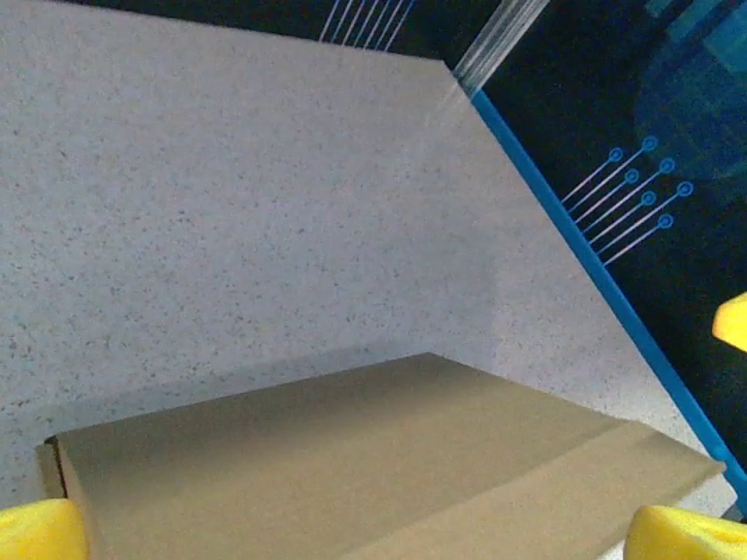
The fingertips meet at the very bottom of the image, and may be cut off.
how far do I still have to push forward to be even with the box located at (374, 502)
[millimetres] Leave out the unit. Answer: 99
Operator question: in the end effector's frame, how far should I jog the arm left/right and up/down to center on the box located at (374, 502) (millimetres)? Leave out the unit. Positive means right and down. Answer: [9, 89]
